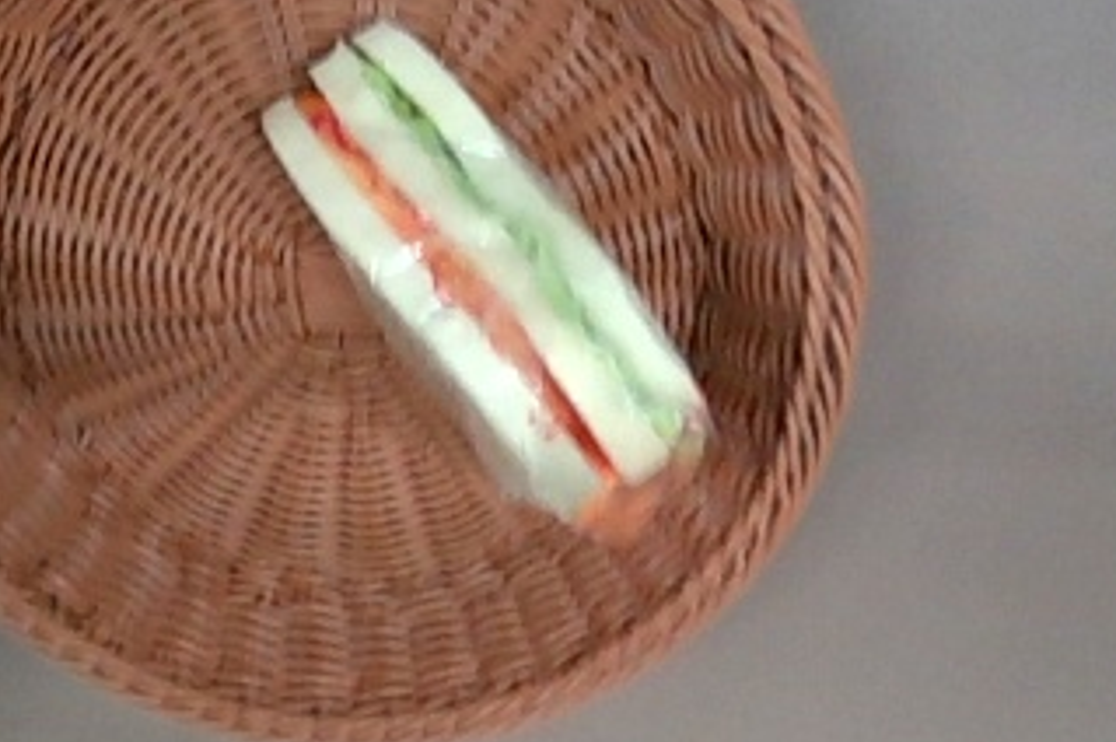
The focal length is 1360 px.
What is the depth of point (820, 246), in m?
0.361
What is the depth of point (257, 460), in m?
0.444
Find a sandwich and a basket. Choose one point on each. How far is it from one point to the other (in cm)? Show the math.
Sandwich: at (582, 404), depth ≈ 31.8 cm
Basket: at (124, 386), depth ≈ 43.4 cm
Gap across the image ≈ 13.1 cm
Depth gap = 43.4 - 31.8 = 11.6 cm
Straight-line distance = √(gap across the image² + depth gap²) = √(13.1² + 11.6²) = 17.5 cm
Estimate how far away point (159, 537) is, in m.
0.460
